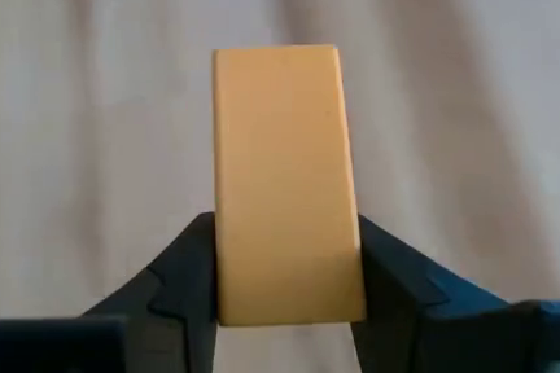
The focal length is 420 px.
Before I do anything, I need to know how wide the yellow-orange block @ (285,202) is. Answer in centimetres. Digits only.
2.8
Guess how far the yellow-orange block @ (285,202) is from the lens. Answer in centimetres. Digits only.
8.4
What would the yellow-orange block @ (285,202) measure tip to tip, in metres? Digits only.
0.058
